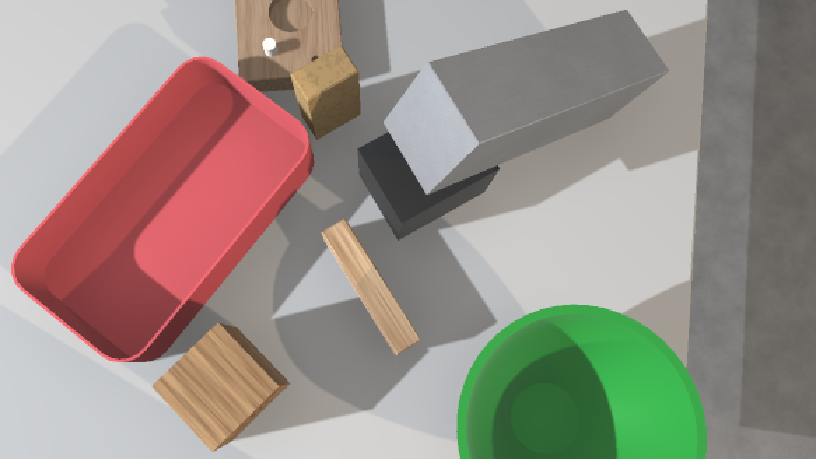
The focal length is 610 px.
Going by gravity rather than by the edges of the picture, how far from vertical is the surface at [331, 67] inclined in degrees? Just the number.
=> 90
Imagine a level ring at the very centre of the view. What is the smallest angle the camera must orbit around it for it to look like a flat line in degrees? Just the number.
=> 77
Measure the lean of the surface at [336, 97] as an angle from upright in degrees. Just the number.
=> 0
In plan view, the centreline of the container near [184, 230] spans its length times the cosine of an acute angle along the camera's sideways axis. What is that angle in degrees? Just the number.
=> 53
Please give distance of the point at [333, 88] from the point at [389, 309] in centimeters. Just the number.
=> 12
